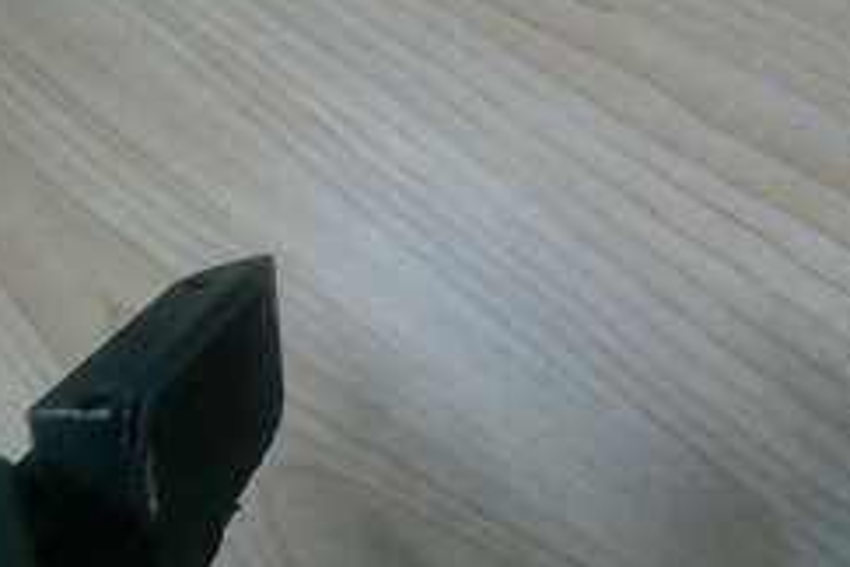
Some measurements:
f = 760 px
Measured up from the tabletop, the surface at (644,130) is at 0.0 inches.
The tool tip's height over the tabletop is 0.9 inches.
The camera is 4.7 inches above the tabletop.
